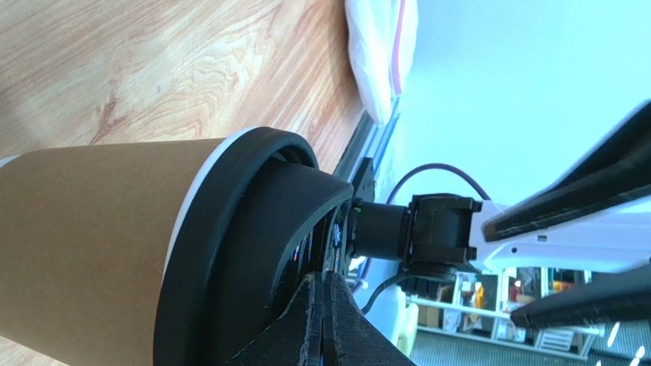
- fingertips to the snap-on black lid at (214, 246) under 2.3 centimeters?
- No
